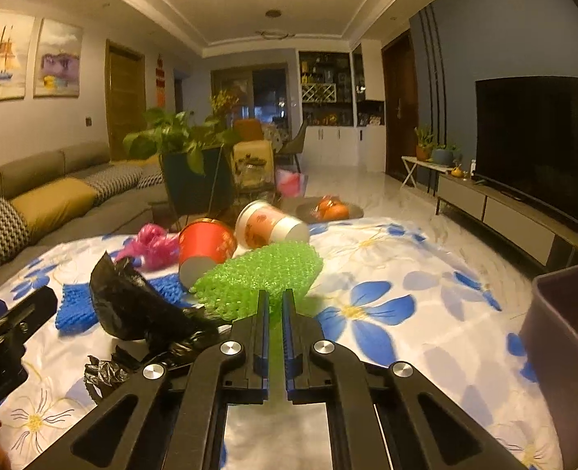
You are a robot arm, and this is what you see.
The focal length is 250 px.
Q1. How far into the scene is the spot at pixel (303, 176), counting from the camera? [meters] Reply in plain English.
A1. Relative to the camera, the spot at pixel (303, 176) sits at a depth of 2.23 m.

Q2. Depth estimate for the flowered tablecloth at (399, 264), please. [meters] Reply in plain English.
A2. In this image, the depth of the flowered tablecloth at (399, 264) is roughly 0.26 m.

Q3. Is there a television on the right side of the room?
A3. Yes, there is.

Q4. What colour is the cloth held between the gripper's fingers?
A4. Bright green

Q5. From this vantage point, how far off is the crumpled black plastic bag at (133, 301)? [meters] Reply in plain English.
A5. The distance from the camera to the crumpled black plastic bag at (133, 301) is 0.15 m.

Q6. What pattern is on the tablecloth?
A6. Large flowers, mostly blue

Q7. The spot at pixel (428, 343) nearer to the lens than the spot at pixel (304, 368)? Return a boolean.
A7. False

